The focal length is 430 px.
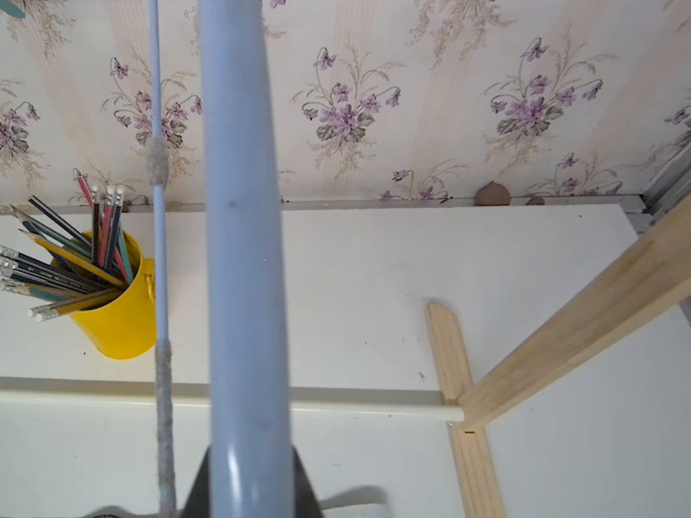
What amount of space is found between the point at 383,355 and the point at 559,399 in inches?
6.81

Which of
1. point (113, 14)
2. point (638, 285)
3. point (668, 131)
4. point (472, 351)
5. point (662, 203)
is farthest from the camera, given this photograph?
point (662, 203)

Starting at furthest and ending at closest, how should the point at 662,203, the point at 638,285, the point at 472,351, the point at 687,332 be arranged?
the point at 662,203 > the point at 687,332 > the point at 472,351 > the point at 638,285

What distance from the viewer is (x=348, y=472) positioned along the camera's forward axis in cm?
43.9

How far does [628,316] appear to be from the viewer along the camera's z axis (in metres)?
0.260

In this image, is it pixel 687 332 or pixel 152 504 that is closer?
pixel 152 504

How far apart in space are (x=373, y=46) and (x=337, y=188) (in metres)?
0.199

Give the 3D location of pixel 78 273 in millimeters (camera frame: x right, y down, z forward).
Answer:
(-275, 15, 396)

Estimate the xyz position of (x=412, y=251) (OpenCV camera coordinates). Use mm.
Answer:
(76, -12, 581)

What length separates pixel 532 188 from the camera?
67.1 cm

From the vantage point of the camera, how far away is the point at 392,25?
1.476 feet

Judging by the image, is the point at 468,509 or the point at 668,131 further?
the point at 668,131

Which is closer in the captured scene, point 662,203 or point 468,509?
point 468,509

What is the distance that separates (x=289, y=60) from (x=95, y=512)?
1.549 feet

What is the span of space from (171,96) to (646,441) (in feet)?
1.928

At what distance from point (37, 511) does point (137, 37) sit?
1.499 feet

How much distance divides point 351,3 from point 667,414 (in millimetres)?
489

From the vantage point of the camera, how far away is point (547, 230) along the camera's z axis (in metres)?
0.624

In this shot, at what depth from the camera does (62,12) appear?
0.372 m

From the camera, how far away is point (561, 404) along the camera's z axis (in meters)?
0.508

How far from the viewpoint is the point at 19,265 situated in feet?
1.081

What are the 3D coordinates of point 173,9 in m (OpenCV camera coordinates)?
(-0.174, -0.238, 0.392)

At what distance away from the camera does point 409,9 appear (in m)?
0.442
